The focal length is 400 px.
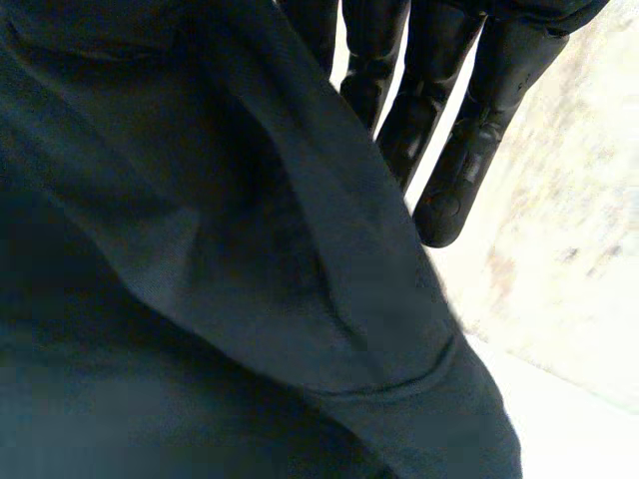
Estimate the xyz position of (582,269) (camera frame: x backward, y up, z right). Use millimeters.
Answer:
(-457, -40, 313)

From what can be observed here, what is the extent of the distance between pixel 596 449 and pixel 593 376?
0.134 meters

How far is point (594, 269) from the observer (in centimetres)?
45.0

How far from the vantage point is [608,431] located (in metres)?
0.380

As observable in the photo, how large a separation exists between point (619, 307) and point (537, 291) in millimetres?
82

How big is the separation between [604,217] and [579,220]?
24 mm

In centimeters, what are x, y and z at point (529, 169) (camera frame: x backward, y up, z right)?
(-49.4, 8.5, 27.0)

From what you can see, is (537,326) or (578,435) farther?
(537,326)

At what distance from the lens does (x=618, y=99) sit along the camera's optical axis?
0.442 m

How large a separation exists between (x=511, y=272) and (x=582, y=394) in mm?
157

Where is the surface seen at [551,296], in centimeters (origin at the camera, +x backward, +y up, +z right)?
(-47.5, -7.4, 28.7)

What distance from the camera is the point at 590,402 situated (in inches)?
17.14

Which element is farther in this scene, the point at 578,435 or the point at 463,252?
the point at 463,252

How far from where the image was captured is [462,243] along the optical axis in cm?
54.1

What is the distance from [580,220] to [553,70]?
0.188 meters

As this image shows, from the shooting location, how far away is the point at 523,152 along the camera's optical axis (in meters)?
0.499

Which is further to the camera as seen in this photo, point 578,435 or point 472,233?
point 472,233

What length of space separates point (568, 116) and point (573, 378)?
313 millimetres

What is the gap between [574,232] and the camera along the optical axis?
0.463 metres

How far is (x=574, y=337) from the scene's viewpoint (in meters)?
0.460

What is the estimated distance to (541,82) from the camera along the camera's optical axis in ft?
1.603
